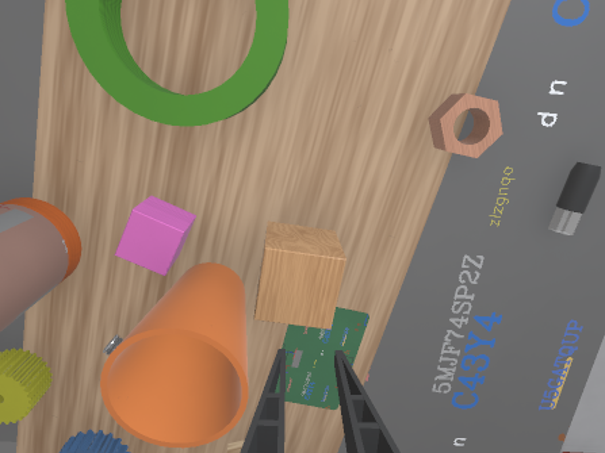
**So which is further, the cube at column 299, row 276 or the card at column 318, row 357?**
The card

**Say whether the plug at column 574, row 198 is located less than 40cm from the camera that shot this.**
Yes

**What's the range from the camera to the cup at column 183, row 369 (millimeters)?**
About 208mm

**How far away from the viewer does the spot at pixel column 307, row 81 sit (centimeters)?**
About 19.9cm

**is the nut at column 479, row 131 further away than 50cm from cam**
No

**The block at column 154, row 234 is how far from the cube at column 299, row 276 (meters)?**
About 0.083m

